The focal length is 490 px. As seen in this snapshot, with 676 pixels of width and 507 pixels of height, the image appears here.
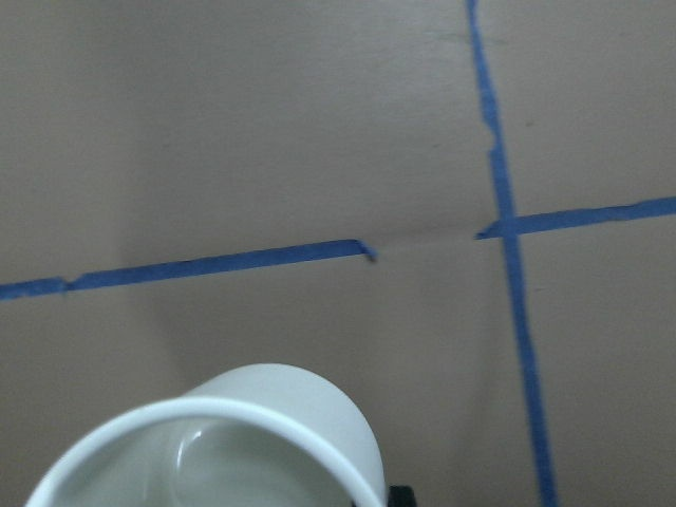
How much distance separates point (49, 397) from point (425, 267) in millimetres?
241

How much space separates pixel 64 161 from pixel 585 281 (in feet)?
1.04

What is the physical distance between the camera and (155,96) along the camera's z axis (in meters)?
0.30

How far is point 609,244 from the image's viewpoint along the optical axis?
0.28 m

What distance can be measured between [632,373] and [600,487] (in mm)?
67

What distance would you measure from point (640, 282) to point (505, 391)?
98 millimetres

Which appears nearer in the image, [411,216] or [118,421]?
[118,421]

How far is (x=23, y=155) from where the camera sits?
0.988 feet

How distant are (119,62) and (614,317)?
0.33 m

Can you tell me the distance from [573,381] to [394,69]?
0.680 ft

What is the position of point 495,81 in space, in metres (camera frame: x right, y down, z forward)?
(0.091, -0.099, 0.283)

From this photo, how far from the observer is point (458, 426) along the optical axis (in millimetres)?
281

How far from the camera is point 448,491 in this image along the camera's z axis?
28.0 centimetres

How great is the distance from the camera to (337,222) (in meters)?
0.29

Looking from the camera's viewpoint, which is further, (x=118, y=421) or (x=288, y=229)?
(x=288, y=229)

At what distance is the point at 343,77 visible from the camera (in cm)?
28.9

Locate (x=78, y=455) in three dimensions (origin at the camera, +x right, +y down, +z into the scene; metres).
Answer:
(-0.084, 0.065, 0.156)

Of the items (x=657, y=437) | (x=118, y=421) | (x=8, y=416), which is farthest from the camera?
(x=8, y=416)

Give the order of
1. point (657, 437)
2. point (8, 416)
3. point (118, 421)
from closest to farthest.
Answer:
point (118, 421) < point (657, 437) < point (8, 416)

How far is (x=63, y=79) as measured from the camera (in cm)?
30.0

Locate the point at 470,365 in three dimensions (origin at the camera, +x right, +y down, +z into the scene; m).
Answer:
(0.075, 0.066, 0.281)

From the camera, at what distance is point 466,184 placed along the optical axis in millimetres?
283

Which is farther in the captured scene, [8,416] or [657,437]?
[8,416]
